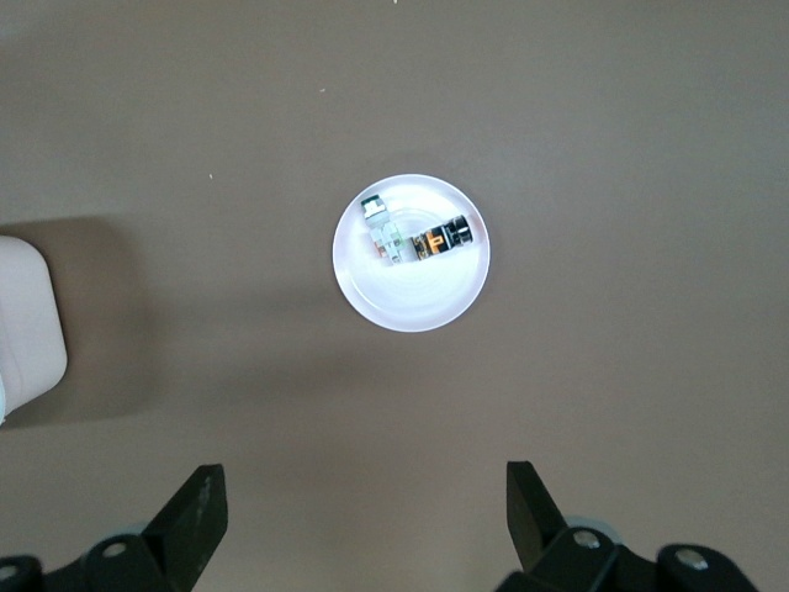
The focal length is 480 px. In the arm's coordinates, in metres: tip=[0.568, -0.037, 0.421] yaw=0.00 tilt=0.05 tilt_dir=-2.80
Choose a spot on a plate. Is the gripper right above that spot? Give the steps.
Plate: pixel (414, 295)
Going straight down, the gripper lands at: (400, 301)
Error right in the picture ≈ 0.017 m
Error up in the picture ≈ 0.008 m
Picture right, in the arm's axes = (cos(yaw), sin(yaw)) = (cos(0.00), sin(0.00)) = (1.000, 0.000)
Picture up, in the arm's axes = (-sin(yaw), cos(yaw)) = (0.000, 1.000)
Move = error right · picture right + error up · picture up = 0.017 · (1.000, 0.000) + 0.008 · (0.000, 1.000) = (0.017, 0.008) m
New position = tip + move = (0.568, -0.037) + (0.017, 0.008) = (0.585, -0.029) m
Length of the move = √(0.017² + 0.008²) = 0.019 m
Lined up (within 0.02 m)? 0.019 < 0.02, so yes
